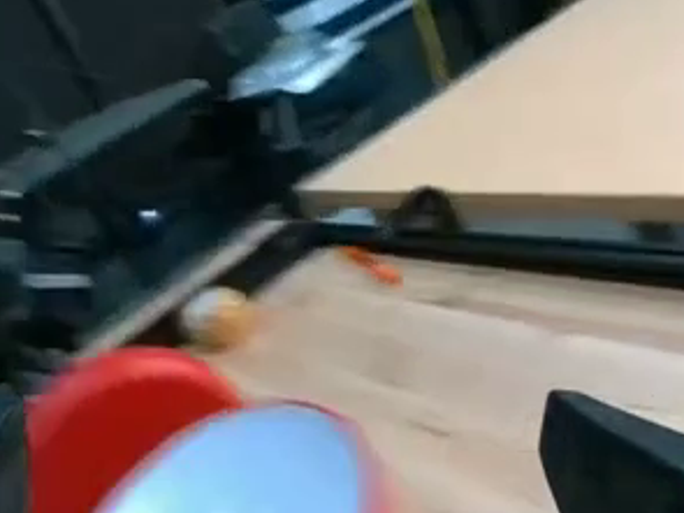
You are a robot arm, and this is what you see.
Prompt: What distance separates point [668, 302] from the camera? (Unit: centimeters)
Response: 48.0 cm

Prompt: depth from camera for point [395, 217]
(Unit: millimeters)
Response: 720 mm

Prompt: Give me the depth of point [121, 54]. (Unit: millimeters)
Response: 1755 mm

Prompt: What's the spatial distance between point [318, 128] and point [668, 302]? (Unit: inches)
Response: 83.8 in

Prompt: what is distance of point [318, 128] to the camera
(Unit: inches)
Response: 100.0 in

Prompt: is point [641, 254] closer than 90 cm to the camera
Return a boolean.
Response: True

